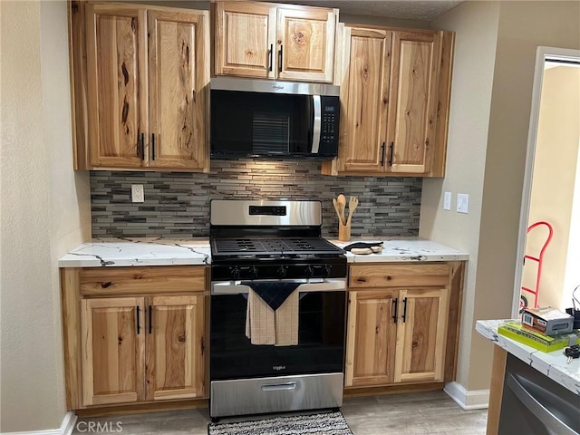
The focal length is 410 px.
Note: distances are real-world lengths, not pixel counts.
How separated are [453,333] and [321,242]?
3.35 feet

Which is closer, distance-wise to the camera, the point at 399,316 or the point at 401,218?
the point at 399,316

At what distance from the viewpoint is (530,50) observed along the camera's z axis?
2.38 meters

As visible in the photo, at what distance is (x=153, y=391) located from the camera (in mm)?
2359

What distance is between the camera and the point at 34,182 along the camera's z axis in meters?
2.00

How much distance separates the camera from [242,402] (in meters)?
2.39

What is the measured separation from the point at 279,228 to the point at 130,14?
1.59 metres

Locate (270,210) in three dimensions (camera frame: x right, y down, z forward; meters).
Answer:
(-0.13, -0.05, 2.87)

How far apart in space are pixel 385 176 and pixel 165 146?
1.46m

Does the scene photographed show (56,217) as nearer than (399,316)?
Yes

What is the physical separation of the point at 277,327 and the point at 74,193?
4.65 ft

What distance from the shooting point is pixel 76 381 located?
225 centimetres

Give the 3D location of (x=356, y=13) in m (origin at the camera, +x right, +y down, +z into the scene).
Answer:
(0.45, -1.39, 2.83)

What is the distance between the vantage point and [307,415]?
2465 millimetres

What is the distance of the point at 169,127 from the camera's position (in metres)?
2.49

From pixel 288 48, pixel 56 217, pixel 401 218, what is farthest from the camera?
pixel 401 218

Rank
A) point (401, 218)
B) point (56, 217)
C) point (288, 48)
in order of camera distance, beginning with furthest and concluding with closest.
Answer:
point (401, 218) → point (288, 48) → point (56, 217)

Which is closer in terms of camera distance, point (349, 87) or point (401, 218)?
point (349, 87)

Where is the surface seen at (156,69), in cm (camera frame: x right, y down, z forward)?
(-78, -87, 243)

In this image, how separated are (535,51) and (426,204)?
1178 mm

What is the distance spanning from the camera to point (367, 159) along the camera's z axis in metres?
2.75

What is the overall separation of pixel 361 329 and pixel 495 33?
1880 mm

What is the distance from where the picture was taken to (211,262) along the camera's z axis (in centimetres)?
229
